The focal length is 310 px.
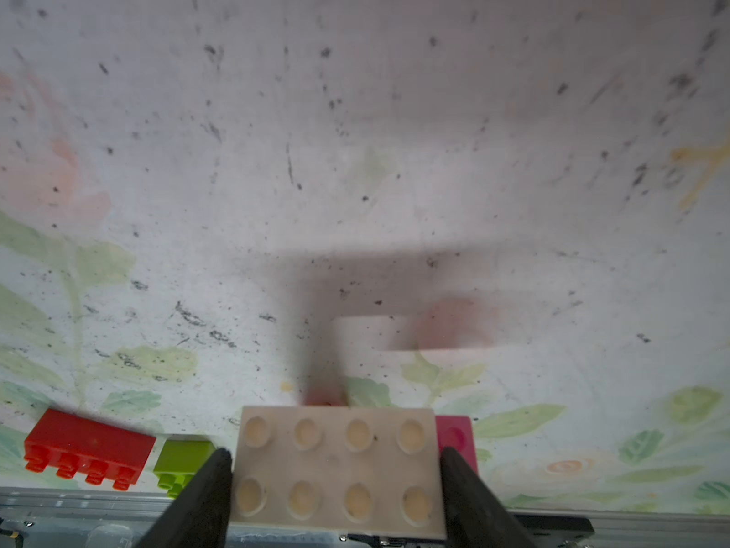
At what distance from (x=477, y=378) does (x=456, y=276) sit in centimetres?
6.6

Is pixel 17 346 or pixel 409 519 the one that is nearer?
pixel 409 519

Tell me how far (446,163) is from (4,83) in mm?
119

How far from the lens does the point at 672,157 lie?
0.312 feet

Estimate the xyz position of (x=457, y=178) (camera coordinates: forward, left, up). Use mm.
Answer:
(95, -27, 26)

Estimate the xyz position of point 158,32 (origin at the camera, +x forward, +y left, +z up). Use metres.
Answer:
(0.070, 0.049, 0.053)

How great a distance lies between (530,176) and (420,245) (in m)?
0.04

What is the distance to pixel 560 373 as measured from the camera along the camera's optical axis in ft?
0.51

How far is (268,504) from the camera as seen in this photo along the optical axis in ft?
0.25

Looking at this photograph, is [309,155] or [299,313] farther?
[299,313]

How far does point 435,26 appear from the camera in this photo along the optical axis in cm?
7.4

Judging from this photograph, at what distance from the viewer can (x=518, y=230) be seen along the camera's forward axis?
0.11 metres

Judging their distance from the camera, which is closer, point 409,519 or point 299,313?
point 409,519

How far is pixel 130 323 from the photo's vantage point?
0.12m

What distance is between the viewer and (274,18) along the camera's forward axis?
0.230 feet

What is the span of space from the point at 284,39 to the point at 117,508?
16.02 inches

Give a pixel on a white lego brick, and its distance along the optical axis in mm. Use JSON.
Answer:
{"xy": [340, 469], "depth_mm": 79}

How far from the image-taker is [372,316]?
0.13 m
